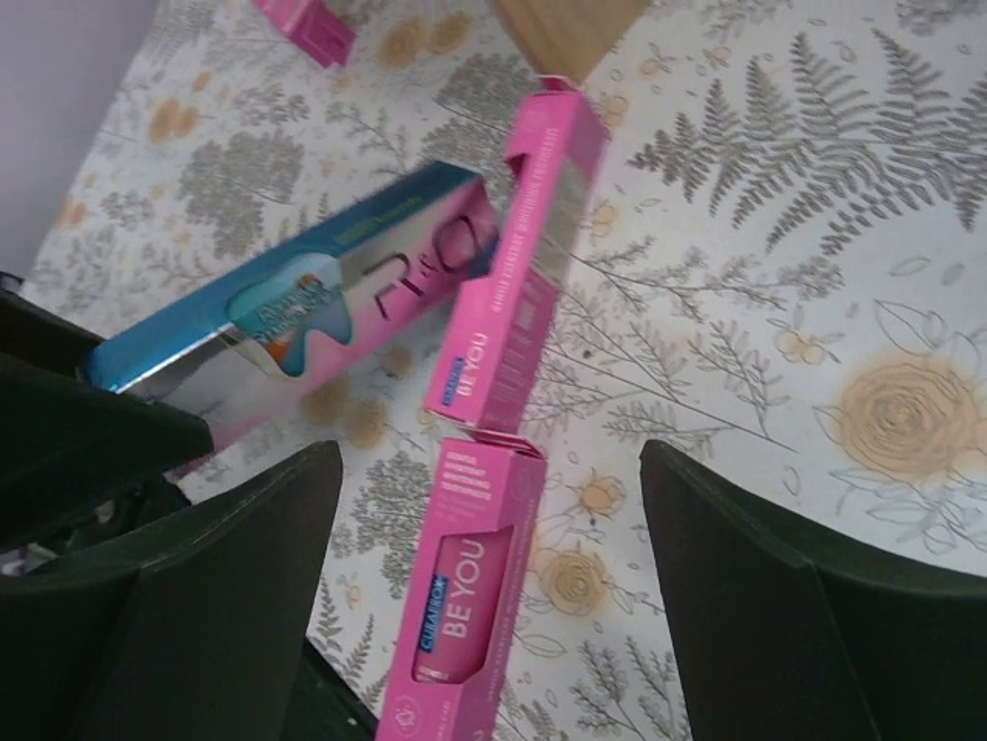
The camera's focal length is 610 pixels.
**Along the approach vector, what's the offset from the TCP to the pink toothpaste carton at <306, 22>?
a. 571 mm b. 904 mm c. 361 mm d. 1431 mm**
c. 361 mm

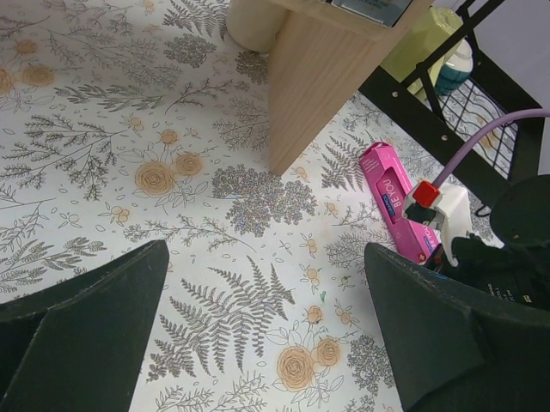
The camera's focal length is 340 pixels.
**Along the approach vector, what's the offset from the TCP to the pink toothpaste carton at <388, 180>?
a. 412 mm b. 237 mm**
b. 237 mm

